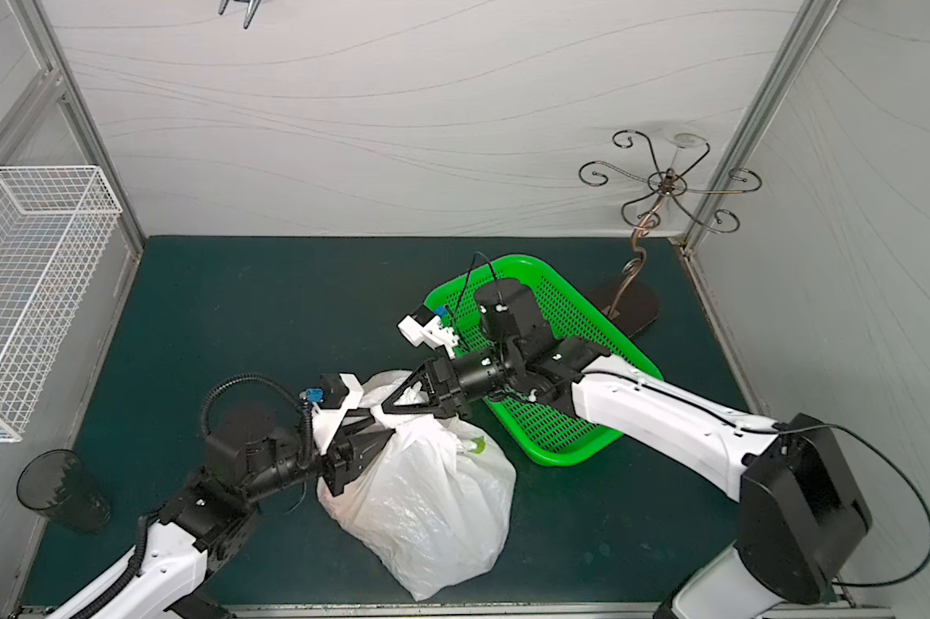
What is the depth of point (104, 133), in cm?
105.7
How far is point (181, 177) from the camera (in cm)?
113.6
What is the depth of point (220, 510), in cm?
60.3
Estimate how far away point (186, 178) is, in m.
1.14
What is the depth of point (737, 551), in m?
0.49
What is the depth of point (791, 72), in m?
0.95
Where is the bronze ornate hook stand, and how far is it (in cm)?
(627, 303), 107.2 cm
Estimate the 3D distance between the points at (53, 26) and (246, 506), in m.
0.80
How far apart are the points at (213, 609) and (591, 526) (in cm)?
53.3
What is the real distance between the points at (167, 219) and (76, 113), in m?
0.28
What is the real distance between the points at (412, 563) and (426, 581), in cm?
3.1
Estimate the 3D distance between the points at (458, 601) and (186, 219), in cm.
89.3
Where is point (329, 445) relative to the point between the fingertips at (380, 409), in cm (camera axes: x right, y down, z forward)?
-5.6, 2.8, -6.5
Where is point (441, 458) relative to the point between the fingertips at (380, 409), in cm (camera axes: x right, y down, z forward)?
7.4, 5.1, -3.3
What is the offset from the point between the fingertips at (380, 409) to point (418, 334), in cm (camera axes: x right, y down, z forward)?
4.8, -9.3, 2.4
